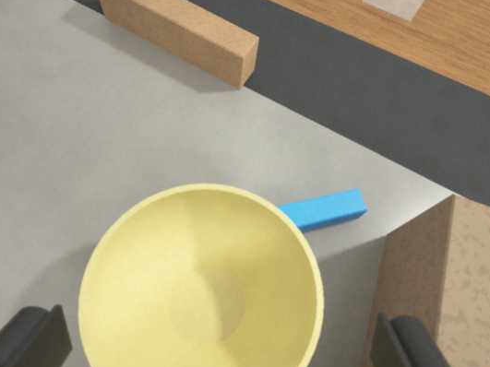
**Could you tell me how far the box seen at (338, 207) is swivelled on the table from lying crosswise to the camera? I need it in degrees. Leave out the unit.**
15

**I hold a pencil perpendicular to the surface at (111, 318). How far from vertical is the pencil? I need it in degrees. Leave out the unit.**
64

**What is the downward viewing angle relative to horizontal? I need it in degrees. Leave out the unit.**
64

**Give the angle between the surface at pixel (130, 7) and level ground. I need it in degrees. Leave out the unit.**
90

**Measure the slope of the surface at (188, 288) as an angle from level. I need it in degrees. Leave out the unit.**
0

